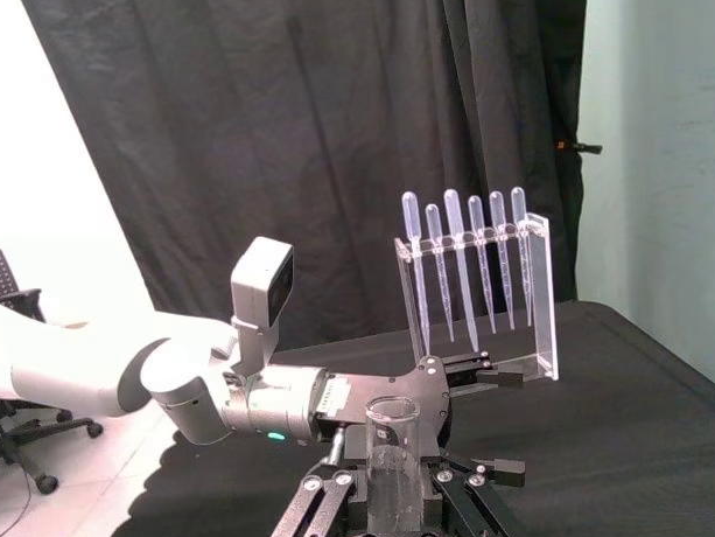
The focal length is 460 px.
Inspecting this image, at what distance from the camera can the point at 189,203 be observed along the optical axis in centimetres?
133.4

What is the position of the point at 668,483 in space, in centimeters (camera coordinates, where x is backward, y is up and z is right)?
(-36.1, -17.4, 25.2)

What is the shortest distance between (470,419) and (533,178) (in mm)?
485

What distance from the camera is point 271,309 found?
273 millimetres

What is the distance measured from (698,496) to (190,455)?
49.8 cm

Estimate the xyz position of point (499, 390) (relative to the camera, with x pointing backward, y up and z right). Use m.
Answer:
(-0.532, -0.143, 0.167)

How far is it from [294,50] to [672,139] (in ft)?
2.79

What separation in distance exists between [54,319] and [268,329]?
2393 millimetres

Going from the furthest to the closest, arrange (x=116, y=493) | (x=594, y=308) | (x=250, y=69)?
(x=116, y=493), (x=250, y=69), (x=594, y=308)

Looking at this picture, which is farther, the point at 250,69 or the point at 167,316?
the point at 250,69

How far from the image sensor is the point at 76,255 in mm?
2046

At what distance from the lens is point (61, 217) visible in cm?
199.9

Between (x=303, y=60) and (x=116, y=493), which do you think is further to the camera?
(x=116, y=493)

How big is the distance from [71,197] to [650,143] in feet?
6.82

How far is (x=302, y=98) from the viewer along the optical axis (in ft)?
3.77

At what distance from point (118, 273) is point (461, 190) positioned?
1657 millimetres

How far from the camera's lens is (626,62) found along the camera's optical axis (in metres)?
1.00

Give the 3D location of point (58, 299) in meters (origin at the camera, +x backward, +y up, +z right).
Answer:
(-2.161, -0.146, -1.407)

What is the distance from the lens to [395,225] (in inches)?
46.69

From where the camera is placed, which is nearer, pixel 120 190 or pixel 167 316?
pixel 167 316

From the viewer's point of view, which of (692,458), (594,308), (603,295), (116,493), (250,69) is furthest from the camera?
(116,493)

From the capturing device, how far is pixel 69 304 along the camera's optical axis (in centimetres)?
215.4

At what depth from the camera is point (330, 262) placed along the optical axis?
126.8 cm
